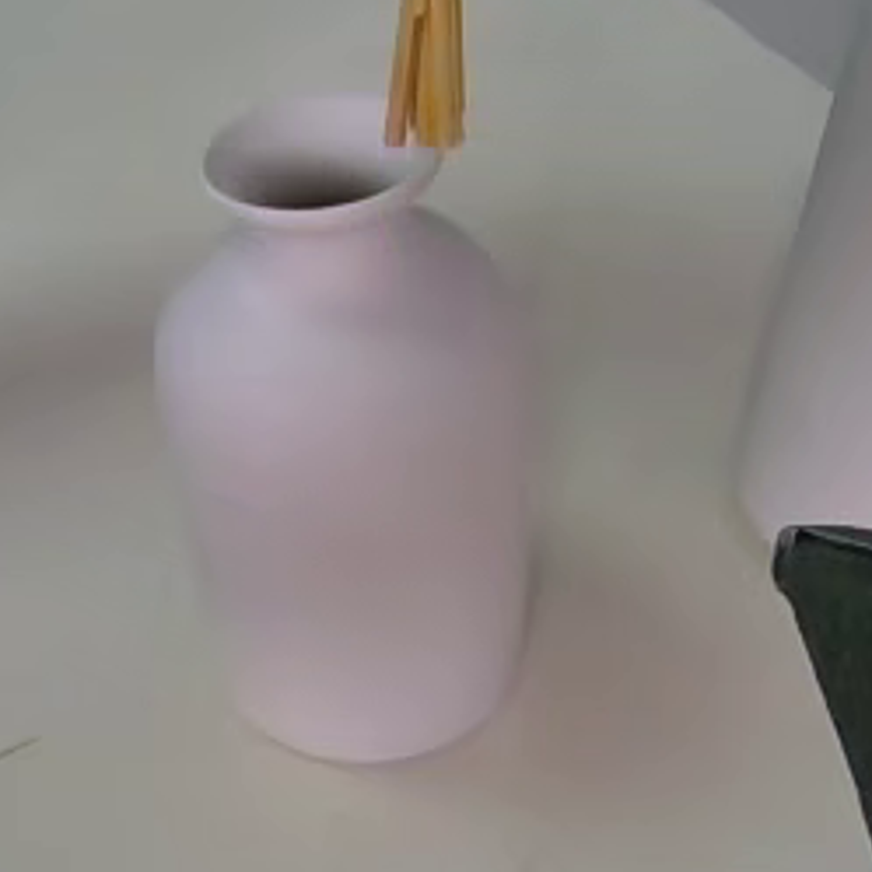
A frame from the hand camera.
Question: Looking at this picture, how long is the tall vase located at 341,358? A rough figure will do. Tell me briefly.
Answer: I'd guess 14 centimetres.

Question: How wide should I open the fingers to get around the tall vase located at 341,358? A rough figure will do. Tell me briefly.
Answer: Just about 7 centimetres.

Question: depth from camera for the tall vase located at 341,358
A rough figure will do. Tell me briefly.
Answer: 25 centimetres or so.

